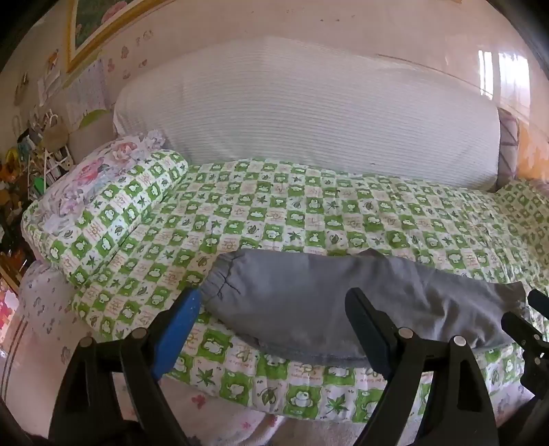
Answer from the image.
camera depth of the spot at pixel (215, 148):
56.3cm
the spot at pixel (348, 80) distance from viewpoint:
39.4cm
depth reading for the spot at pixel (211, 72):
43.4cm
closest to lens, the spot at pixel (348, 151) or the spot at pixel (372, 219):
the spot at pixel (372, 219)
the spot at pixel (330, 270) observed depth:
29.6cm
